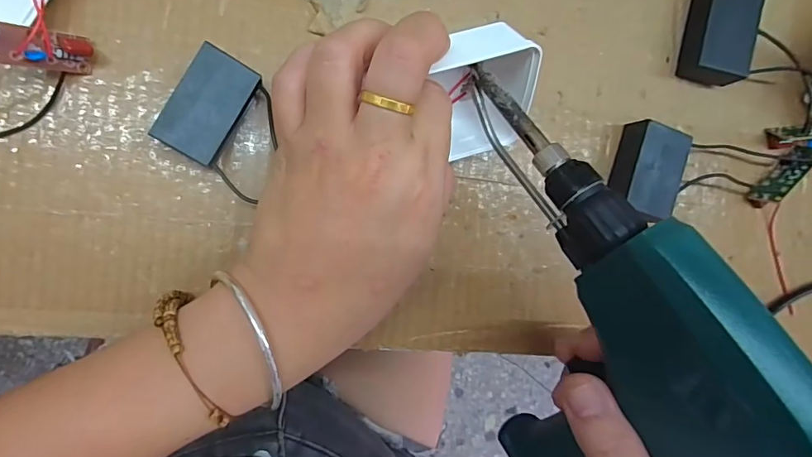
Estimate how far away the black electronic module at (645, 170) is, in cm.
24.4
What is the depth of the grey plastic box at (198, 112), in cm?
20.6
